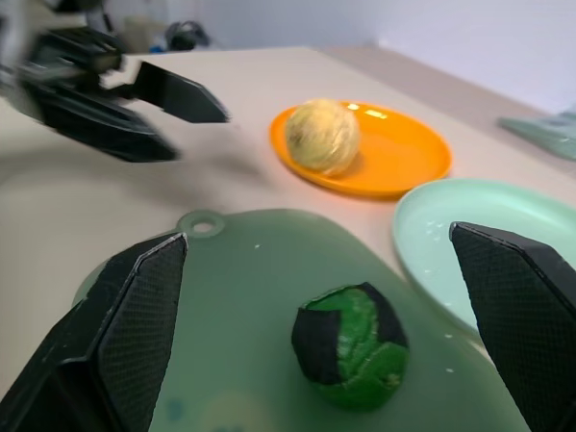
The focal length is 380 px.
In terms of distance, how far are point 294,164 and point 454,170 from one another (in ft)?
0.593

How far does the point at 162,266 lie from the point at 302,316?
0.401 ft

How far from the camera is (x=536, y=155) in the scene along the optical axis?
0.471 meters

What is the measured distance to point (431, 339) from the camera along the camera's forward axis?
23.3 cm

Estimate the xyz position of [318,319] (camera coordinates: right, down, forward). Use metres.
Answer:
(0.015, 0.050, 0.184)

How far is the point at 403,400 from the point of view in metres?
0.201

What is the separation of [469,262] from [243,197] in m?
0.261

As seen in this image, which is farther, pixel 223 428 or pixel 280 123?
pixel 280 123

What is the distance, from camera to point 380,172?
38.8cm

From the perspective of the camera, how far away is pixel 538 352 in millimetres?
68

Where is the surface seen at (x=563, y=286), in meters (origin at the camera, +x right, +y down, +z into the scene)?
(0.048, 0.012, 0.066)

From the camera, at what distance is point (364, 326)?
6.95 inches

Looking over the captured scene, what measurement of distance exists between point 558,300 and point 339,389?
0.128m

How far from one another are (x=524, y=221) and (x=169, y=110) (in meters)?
0.314

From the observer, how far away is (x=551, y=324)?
0.214ft

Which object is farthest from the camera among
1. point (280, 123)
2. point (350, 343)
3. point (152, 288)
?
point (280, 123)

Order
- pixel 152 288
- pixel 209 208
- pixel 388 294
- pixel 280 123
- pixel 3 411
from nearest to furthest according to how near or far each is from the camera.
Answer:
pixel 3 411
pixel 152 288
pixel 388 294
pixel 209 208
pixel 280 123

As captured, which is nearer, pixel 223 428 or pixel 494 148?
pixel 223 428

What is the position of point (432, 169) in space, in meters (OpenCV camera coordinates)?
(0.149, -0.048, 0.396)

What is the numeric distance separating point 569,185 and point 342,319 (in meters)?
0.377

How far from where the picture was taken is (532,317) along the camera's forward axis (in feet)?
0.229

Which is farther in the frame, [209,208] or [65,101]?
[209,208]

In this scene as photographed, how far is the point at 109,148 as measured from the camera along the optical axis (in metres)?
0.201
